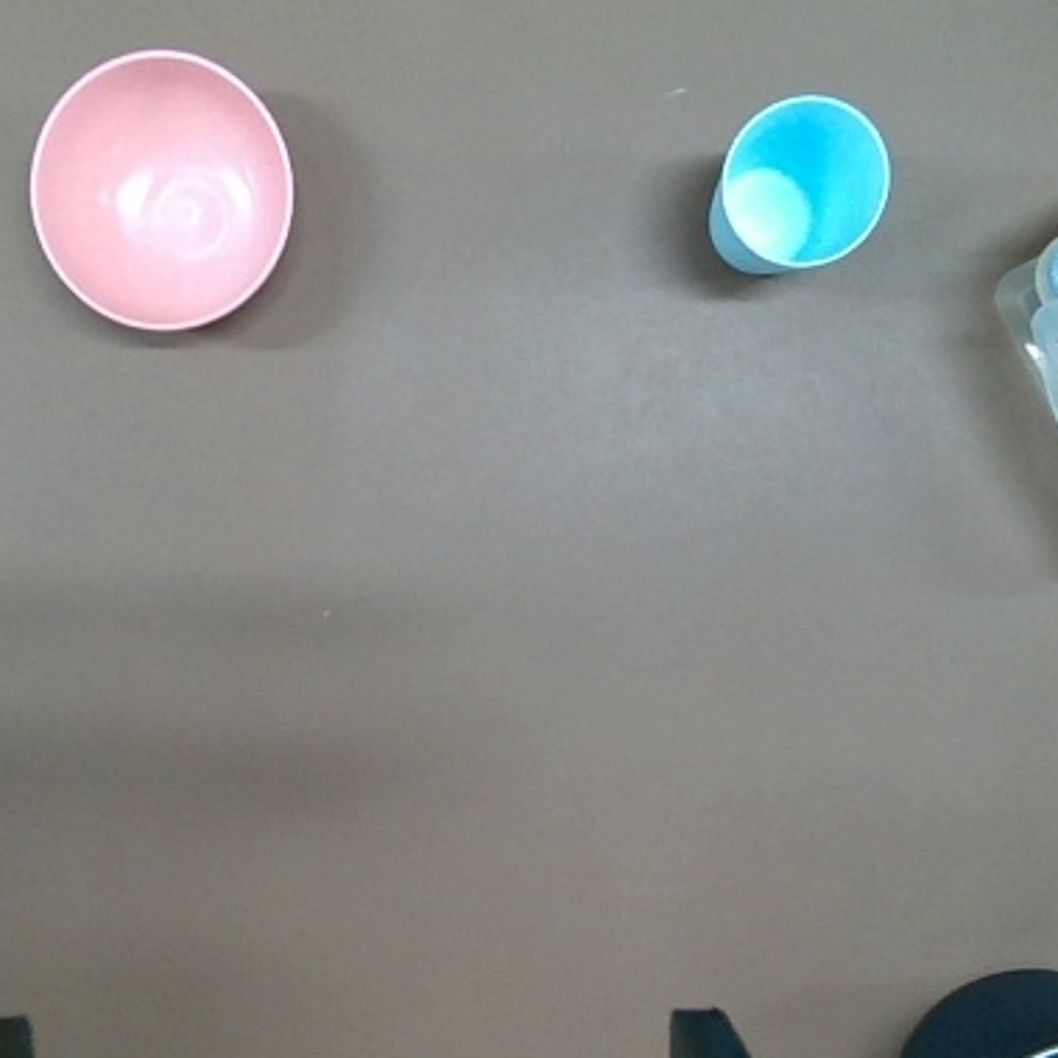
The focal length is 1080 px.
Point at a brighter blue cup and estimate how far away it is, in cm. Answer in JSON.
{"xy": [808, 174], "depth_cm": 55.6}
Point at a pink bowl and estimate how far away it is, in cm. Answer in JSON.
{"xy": [163, 166], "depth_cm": 57.1}
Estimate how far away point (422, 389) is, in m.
0.593
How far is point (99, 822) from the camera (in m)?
0.647
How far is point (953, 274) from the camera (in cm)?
56.9
